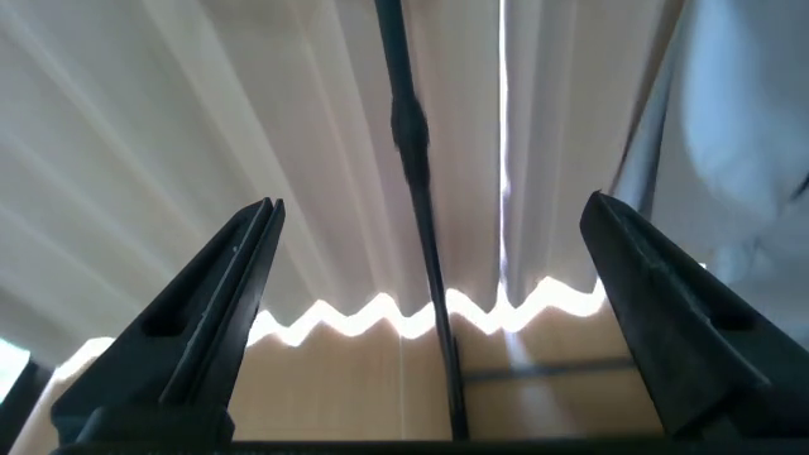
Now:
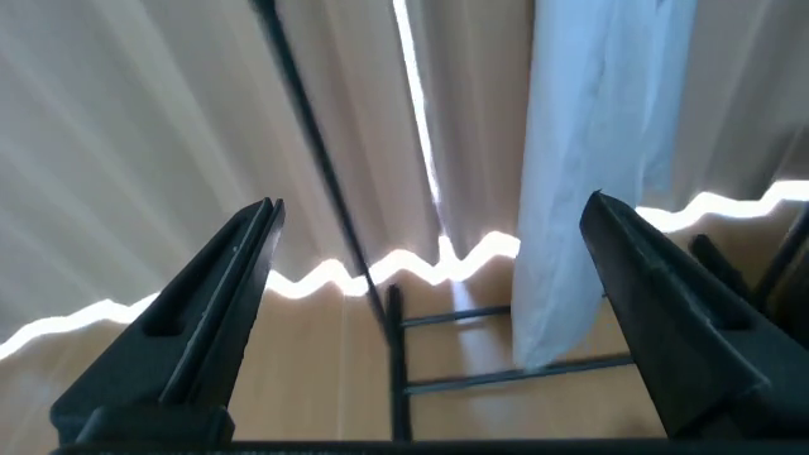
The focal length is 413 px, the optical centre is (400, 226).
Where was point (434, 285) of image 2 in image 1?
[487, 333]
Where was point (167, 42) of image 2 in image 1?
[253, 118]
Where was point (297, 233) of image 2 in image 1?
[358, 280]
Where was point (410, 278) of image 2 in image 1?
[463, 324]
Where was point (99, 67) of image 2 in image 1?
[182, 140]
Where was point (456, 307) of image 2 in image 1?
[512, 360]
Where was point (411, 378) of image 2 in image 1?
[473, 436]
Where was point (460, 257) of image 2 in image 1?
[515, 304]
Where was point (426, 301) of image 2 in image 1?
[481, 351]
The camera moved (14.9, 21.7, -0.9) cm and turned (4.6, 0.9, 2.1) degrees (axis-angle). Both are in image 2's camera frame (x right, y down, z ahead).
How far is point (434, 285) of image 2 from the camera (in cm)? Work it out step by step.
In image 1: (487, 333)
Lens distortion: small
Without the rotation = (487, 333) rotated by (-4.6, -0.9, -2.1) degrees = (487, 366)
Parallax in y = 366 − 285 = 81 px
Pixels from centre = 366 − 226 = 140 px
Depth = (focal length × move down − pixels from centre × move ahead) / parallax = (413 × 21.7 − 140 × (-0.9)) / 81 = (8962.1 − (-126)) / 81 = 9088.1 / 81 = 112.2 cm
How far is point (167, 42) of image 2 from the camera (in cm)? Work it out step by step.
In image 1: (253, 118)
Lens distortion: small
Without the rotation = (253, 118) rotated by (-4.6, -0.9, -2.1) degrees = (245, 158)
Parallax in y = 158 − 42 = 116 px
Pixels from centre = 158 − 226 = -68 px
Depth = (focal length × move down − pixels from centre × move ahead) / parallax = (413 × 21.7 − (-68) × (-0.9)) / 116 = (8962.1 − 61.2) / 116 = 8900.9 / 116 = 76.7 cm
